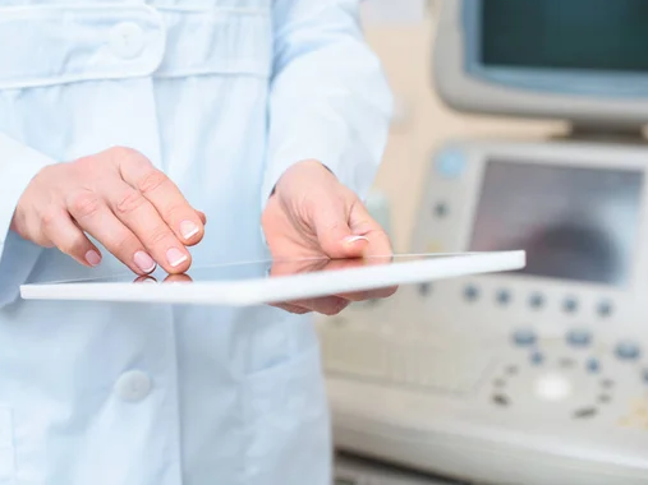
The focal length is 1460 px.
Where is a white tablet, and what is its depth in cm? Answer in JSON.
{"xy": [277, 278], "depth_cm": 76.5}
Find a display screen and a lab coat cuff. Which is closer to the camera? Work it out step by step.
Display screen: at (561, 218), depth: about 138.5 cm
Lab coat cuff: at (9, 240), depth: about 98.2 cm
Depths: 98.2 < 138.5
Closer: lab coat cuff
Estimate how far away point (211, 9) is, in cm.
103.7
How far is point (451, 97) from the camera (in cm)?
148.3
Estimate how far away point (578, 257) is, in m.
1.37
